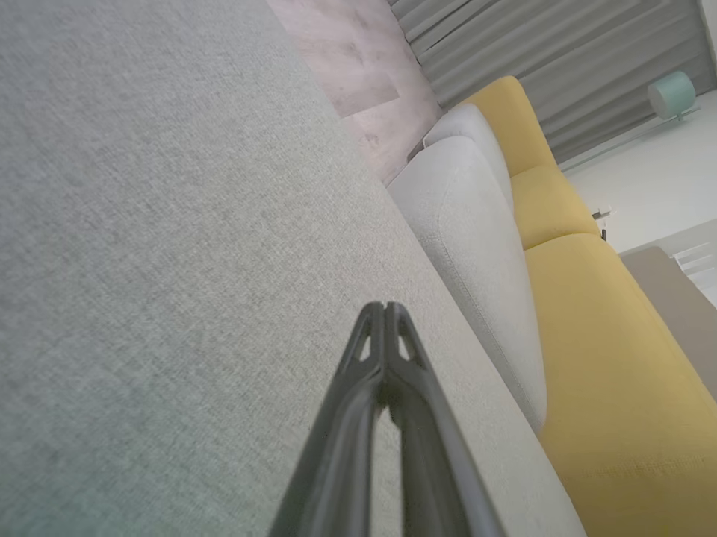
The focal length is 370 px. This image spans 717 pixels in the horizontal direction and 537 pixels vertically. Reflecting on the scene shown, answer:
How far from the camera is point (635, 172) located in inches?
89.65

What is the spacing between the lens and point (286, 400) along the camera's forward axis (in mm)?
151

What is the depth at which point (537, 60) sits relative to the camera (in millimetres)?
2974

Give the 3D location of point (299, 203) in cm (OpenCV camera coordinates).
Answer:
(-3.4, -3.8, 21.7)

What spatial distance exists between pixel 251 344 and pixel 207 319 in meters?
0.021

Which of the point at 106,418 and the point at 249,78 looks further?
the point at 249,78

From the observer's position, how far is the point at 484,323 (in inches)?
25.48

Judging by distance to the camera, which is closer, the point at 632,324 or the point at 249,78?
the point at 249,78

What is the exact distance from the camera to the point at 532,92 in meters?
3.087

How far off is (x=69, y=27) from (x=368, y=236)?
0.619 feet

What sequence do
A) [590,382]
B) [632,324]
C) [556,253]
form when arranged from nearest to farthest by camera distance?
[590,382] → [632,324] → [556,253]

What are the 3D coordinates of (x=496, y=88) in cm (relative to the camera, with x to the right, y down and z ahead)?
(100.2, -131.5, 262.9)

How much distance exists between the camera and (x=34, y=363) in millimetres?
96

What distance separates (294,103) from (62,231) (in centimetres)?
20.0

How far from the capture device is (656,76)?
9.083ft

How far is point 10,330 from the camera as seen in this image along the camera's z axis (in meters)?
0.096

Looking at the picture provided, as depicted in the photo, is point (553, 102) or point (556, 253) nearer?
point (556, 253)

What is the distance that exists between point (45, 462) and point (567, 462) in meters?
0.892

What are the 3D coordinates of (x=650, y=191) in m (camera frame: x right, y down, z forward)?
(1.689, -0.451, 1.987)

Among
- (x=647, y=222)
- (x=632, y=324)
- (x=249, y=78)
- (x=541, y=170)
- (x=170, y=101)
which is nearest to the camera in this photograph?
(x=170, y=101)

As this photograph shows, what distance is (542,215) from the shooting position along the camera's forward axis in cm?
175.8

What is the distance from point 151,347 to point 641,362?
1.032m

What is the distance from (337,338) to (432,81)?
3595 millimetres
